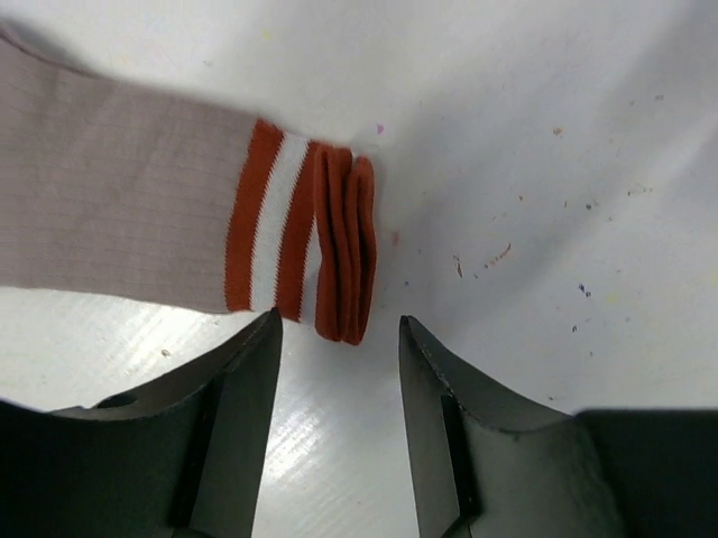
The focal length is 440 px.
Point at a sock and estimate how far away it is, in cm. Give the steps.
Pixel: (143, 195)
Edges: (163, 303), (197, 102)
Span in the image = √((197 − 163)² + (303 − 102)²) = 204 px
True span ≈ 7.9 cm
Distance from the camera = focal length × true span / span in the image = 440 × 7.9 / 204 = 17.0 cm
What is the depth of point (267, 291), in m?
0.174
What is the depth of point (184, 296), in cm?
17.5
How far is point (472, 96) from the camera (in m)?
0.163
